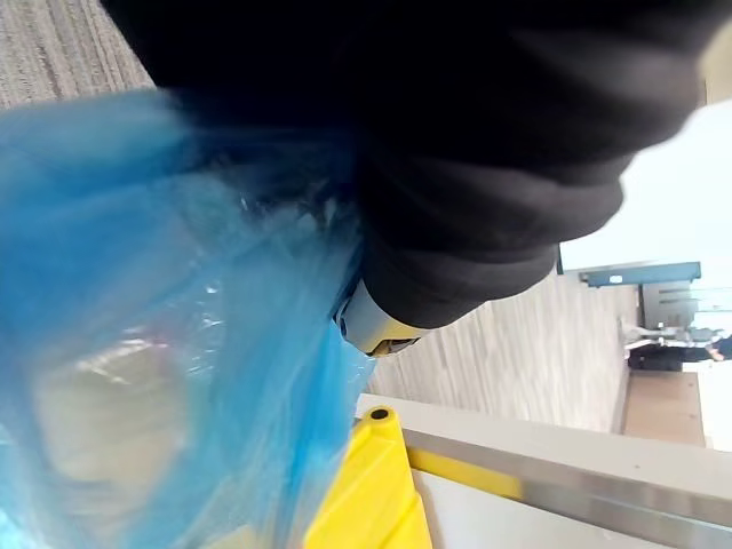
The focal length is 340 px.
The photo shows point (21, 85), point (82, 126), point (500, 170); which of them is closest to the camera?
point (500, 170)

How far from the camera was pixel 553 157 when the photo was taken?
61 mm

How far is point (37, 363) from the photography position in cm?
10.5

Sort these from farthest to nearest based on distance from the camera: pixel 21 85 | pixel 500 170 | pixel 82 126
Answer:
pixel 21 85, pixel 82 126, pixel 500 170

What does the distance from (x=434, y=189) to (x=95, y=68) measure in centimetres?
66.9

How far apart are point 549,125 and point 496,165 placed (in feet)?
0.035

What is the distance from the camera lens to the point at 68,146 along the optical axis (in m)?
0.099

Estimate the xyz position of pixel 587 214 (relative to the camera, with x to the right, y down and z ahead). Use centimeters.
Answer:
(4.4, -1.5, 7.2)

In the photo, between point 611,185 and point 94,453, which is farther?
point 94,453

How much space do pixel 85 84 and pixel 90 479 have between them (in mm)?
607

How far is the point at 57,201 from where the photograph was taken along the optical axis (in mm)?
101

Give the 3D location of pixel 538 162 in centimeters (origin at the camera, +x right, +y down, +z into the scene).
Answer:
(3.0, -2.2, 6.3)

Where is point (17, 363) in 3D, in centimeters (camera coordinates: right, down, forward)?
(-10.7, 2.3, 10.3)

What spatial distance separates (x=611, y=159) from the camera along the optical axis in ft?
0.205

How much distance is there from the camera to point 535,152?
6.1 centimetres

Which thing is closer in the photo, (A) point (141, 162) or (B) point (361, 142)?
(B) point (361, 142)

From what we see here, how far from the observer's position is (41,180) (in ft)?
0.324

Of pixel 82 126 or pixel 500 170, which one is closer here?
pixel 500 170

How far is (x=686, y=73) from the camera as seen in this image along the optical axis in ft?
0.171

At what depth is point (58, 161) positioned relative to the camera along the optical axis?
3.89 inches

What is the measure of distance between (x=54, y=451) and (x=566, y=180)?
0.166 m

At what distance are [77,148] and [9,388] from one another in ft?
0.245
